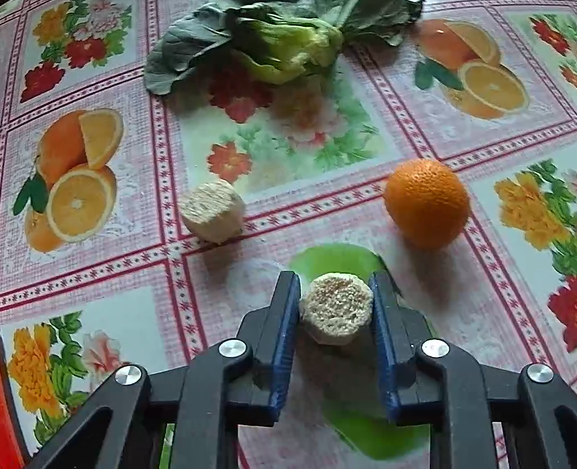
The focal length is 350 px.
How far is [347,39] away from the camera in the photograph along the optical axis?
0.596ft

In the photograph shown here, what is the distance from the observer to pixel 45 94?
18.3 centimetres

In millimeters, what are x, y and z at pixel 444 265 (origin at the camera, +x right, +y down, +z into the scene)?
(63, 14, 132)

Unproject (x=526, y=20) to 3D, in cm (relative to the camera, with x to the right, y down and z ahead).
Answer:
(18.7, -16.7, 19.1)

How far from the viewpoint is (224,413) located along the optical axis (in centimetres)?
6.8

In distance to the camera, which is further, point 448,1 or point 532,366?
point 448,1

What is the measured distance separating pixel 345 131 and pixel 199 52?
10.1 cm

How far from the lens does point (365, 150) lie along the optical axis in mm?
159

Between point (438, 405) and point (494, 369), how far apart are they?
20 mm

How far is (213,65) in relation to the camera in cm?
17.7

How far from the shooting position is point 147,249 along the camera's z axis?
145 mm

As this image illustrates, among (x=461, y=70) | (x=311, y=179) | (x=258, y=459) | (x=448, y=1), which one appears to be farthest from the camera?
(x=448, y=1)

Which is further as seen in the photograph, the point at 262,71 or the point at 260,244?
the point at 262,71

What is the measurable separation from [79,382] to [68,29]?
0.24 m

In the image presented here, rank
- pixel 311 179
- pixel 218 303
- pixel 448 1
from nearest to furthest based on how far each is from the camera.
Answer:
1. pixel 218 303
2. pixel 311 179
3. pixel 448 1

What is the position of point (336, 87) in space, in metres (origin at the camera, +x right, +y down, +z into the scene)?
(0.025, -0.079, 0.176)

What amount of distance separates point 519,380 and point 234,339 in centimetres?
7.3

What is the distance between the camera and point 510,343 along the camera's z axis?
0.11m

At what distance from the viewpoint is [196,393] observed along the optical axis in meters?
0.07

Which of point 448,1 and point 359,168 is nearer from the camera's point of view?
point 359,168

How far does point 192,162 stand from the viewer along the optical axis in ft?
0.53

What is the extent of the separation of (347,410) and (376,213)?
3.18 inches

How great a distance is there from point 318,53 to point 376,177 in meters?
0.07
